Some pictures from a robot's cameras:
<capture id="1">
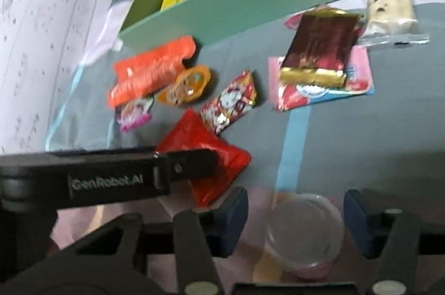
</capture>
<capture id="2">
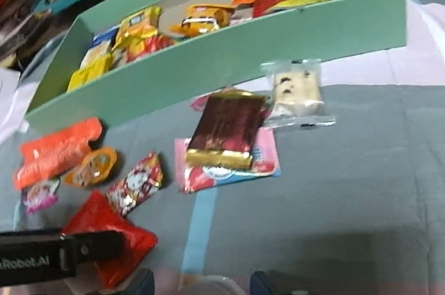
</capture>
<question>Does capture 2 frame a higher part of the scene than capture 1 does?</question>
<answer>yes</answer>
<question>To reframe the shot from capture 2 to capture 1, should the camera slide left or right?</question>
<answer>left</answer>
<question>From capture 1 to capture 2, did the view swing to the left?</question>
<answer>no</answer>
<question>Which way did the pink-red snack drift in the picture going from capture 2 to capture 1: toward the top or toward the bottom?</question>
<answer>toward the top</answer>
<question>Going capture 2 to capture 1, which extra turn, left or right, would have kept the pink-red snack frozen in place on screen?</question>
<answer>right</answer>
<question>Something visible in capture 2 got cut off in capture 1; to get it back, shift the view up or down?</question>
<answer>up</answer>
